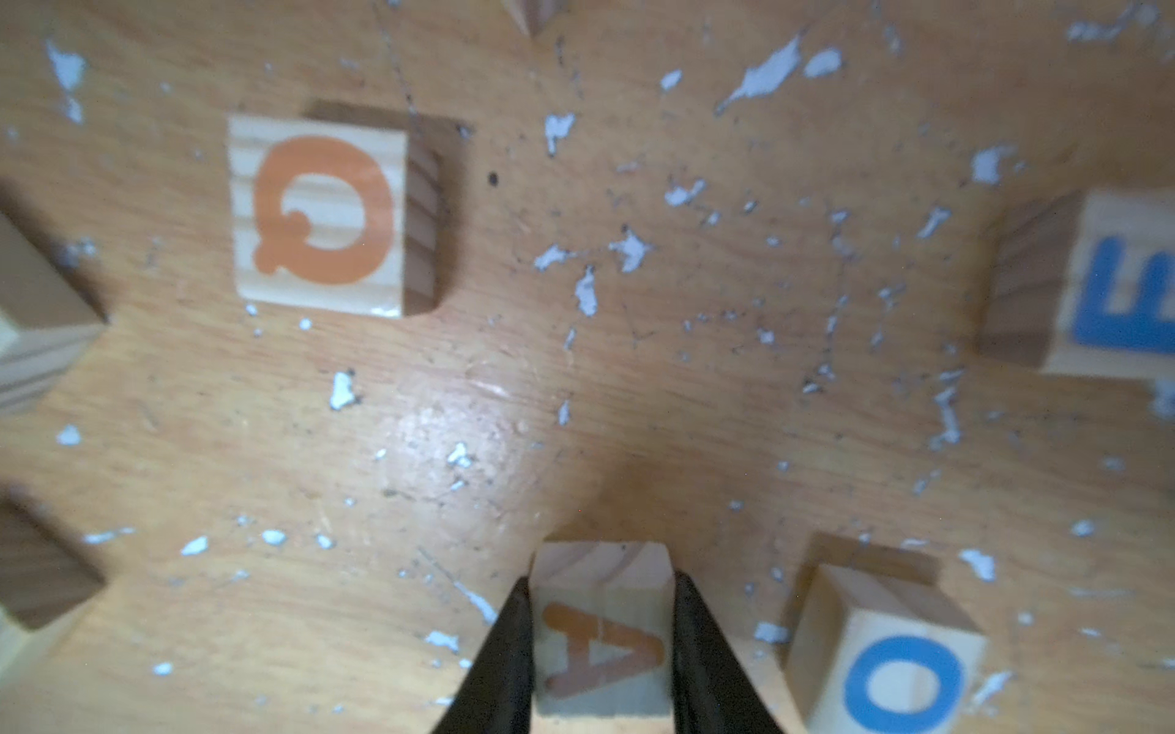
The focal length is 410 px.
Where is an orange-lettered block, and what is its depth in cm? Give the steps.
Position in the image: (601, 587)
Opposite edges: (534, 629), (671, 629)
Size in pixels = 671 - 534 = 137 px
Physical size ≈ 2.7 cm
Depth = focal length * physical size / size in pixels = 410 * 2.7 / 137 = 8.1 cm
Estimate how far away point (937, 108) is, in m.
0.08
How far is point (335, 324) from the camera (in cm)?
8.7
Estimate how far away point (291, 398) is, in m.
0.09
